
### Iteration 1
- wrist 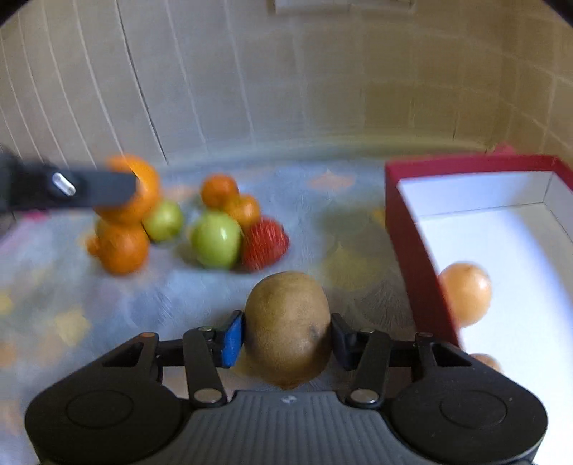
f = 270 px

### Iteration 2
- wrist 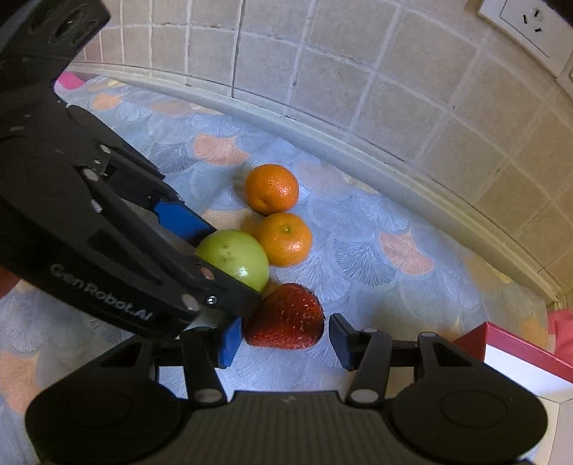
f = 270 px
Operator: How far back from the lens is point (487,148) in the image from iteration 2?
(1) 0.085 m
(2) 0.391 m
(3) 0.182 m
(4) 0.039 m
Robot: (3) 0.182 m
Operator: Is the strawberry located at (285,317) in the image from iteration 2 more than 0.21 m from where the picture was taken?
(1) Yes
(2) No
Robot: (2) No
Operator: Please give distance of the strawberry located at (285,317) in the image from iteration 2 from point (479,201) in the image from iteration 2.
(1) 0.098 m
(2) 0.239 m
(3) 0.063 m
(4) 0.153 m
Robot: (2) 0.239 m
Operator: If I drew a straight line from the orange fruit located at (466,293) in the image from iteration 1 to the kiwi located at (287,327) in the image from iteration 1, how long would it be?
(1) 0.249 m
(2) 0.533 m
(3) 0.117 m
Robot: (3) 0.117 m
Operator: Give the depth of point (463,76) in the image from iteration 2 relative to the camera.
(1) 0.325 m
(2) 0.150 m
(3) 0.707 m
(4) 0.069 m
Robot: (2) 0.150 m
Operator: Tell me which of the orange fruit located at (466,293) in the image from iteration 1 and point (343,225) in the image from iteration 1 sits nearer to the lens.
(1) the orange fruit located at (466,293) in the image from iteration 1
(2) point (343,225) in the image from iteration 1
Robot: (1) the orange fruit located at (466,293) in the image from iteration 1
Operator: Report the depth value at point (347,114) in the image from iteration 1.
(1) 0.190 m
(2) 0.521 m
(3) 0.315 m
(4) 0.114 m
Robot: (3) 0.315 m
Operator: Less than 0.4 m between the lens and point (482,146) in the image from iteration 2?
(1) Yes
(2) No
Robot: (1) Yes
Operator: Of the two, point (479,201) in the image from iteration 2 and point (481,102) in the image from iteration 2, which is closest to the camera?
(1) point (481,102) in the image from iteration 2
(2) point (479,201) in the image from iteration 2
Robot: (1) point (481,102) in the image from iteration 2
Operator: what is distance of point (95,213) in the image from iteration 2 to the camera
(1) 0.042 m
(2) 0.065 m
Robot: (2) 0.065 m
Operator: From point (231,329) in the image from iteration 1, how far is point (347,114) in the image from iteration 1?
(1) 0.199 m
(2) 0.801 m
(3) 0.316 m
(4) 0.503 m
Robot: (3) 0.316 m
